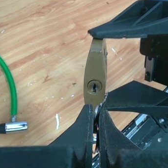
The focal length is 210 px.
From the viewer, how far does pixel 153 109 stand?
203 mm

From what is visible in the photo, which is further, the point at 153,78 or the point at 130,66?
the point at 130,66

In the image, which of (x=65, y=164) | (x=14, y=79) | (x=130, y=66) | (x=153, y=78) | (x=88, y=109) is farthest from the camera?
(x=130, y=66)

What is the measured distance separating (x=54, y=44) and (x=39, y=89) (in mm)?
127

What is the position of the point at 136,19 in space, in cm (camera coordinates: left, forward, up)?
(-5.0, 19.7, 6.0)

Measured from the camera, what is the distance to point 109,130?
0.100 metres

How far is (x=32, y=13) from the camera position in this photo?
54.6cm

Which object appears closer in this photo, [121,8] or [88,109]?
[88,109]

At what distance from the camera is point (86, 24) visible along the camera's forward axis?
59.6 centimetres

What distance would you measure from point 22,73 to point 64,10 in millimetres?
228

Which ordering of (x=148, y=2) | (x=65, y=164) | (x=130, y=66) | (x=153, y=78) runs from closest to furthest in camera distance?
(x=65, y=164) < (x=148, y=2) < (x=153, y=78) < (x=130, y=66)

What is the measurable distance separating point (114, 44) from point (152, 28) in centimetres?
44.1

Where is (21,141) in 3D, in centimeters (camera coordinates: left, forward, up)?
(12.3, 42.4, -11.3)

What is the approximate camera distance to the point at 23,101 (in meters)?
0.455

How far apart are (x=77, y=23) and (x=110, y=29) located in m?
0.429

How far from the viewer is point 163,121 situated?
1.810ft

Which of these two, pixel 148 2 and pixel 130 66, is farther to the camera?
pixel 130 66

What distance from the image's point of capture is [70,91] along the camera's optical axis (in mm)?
501

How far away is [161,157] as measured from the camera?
0.033 meters

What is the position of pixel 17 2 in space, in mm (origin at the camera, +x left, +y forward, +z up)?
(165, 544, 204)

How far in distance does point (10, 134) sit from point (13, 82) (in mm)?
106

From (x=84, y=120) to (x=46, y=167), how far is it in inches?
3.21

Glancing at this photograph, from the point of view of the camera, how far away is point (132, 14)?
0.204 metres
